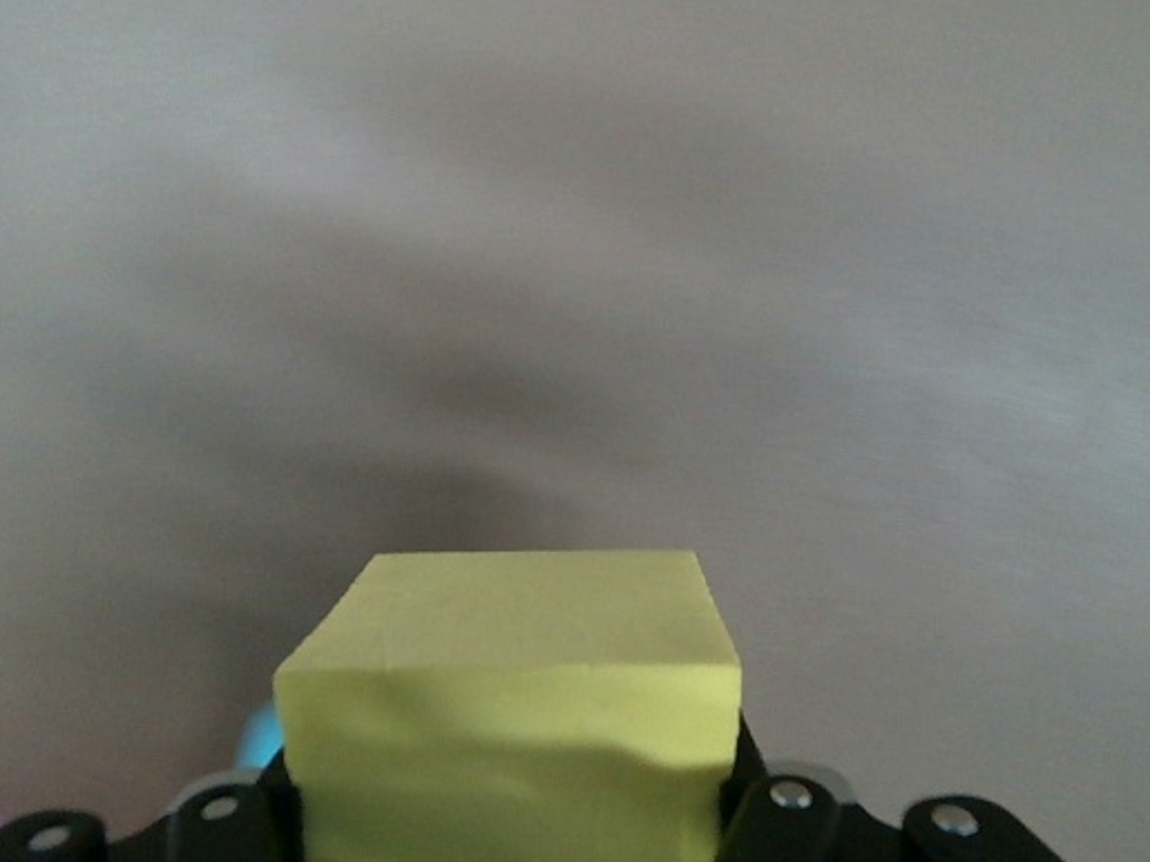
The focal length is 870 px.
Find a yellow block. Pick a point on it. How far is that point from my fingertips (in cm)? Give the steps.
Where the fingertips would meet: at (529, 709), depth ≈ 16.4 cm
Yellow block: at (514, 724), depth ≈ 11.7 cm
Ahead = object depth - fingertip depth = 11.7 - 16.4 = -4.7 cm
Right of the fingertips ≈ 0.1 cm
Down from the fingertips ≈ -1.5 cm
Distance = √(ahead² + right² + down²) = √((-4.7)² + 0.1² + (-1.5)²) = 4.9 cm
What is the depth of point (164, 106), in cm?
29.2
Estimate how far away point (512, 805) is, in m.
0.118
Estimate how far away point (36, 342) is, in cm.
29.8
